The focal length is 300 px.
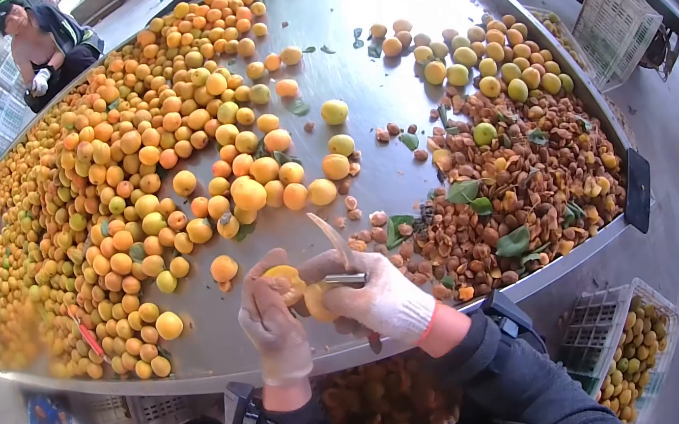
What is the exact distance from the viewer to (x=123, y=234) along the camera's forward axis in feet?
1.53

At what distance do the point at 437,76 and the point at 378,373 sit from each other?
615 millimetres

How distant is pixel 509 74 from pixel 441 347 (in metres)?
0.55

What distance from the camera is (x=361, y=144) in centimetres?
53.3

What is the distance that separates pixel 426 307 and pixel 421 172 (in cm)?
27.4

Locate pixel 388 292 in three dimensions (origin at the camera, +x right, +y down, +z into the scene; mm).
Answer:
(46, 74, 270)

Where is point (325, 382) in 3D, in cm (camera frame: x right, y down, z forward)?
(-2.4, 39.5, 62.1)

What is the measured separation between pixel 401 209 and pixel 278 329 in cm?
28.2

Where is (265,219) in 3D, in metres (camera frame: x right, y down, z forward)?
(-0.125, 0.012, 0.500)

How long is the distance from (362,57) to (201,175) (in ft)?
1.40

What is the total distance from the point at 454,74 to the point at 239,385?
2.059ft

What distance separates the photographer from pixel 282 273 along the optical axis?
296mm

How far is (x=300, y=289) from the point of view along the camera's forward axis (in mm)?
296

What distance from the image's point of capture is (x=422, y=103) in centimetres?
54.6

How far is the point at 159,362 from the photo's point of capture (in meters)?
0.41

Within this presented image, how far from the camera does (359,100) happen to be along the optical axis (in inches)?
22.03

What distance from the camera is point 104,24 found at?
1.89m

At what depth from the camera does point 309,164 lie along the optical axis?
0.54m

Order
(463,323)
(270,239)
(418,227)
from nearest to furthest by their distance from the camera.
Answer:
(463,323), (418,227), (270,239)

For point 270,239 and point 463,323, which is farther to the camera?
point 270,239

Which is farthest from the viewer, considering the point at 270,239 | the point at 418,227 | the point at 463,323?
the point at 270,239
